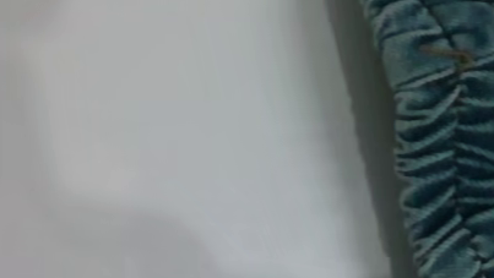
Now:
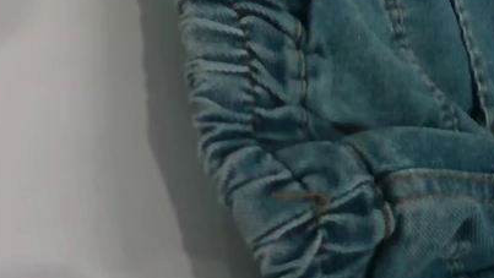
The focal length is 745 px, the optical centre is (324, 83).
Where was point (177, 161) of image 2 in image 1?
[350, 10]
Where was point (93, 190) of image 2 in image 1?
[280, 31]
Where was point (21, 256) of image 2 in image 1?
[223, 83]
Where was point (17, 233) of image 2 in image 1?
[220, 62]
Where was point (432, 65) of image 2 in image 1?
out of view
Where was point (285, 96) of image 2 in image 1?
out of view
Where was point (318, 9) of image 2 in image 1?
out of view
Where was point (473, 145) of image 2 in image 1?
out of view
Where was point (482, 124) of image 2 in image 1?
out of view
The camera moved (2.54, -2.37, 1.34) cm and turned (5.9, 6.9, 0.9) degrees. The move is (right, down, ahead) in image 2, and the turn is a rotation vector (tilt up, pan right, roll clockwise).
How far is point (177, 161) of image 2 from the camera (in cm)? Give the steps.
In image 1: (350, 10)
Lens distortion: small
With the camera's turn undone = (350, 10) rotated by (-5.9, -6.9, -0.9) degrees = (260, 87)
Disparity in x = 260 - 177 = 83 px
Pixels from centre = 260 - 324 = -64 px
Depth = (focal length * move right - pixels from centre * move ahead) / disparity = (745 * 2.54 - (-64) * 1.34) / 83 = (1892.3 - (-85.76)) / 83 = 1978.06 / 83 = 23.8 cm
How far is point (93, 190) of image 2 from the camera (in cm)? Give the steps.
In image 1: (280, 31)
Lens distortion: small
With the camera's turn undone = (280, 31) rotated by (-5.9, -6.9, -0.9) degrees = (189, 109)
Disparity in x = 189 - 93 = 96 px
Pixels from centre = 189 - 324 = -135 px
Depth = (focal length * move right - pixels from centre * move ahead) / disparity = (745 * 2.54 - (-135) * 1.34) / 96 = (1892.3 - (-180.9)) / 96 = 2073.2 / 96 = 21.6 cm
